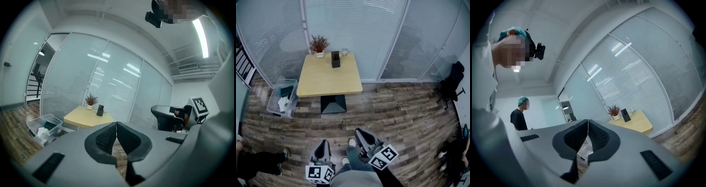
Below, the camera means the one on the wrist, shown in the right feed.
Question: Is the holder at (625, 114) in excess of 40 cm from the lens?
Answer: Yes

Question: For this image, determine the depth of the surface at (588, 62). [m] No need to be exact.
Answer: 1.37 m

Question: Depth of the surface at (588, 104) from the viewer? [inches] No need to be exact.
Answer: 55 in

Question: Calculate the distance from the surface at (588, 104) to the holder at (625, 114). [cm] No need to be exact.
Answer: 94 cm

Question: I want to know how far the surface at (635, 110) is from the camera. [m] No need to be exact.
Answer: 0.77 m

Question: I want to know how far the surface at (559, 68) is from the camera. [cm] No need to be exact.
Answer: 238 cm

